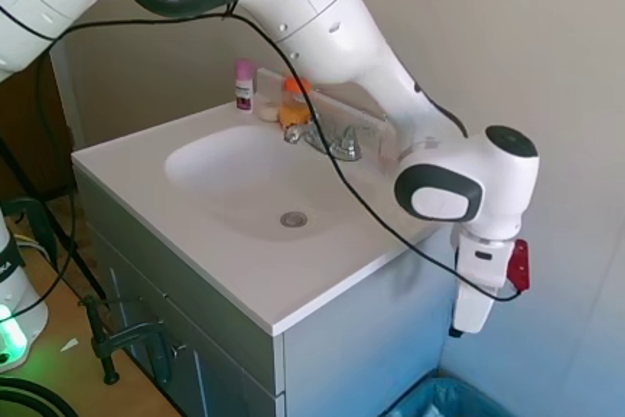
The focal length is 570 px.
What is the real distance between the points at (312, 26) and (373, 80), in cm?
16.7
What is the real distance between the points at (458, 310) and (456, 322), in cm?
2.0
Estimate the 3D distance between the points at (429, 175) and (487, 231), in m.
0.118
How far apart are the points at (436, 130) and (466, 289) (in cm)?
20.9
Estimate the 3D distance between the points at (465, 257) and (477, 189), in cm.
9.7
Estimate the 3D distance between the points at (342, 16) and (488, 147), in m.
0.233
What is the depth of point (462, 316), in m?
0.740
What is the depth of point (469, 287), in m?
0.725
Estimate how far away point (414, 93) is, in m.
0.752
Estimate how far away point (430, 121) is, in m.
0.759
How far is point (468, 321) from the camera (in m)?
0.741
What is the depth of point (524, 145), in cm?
66.9
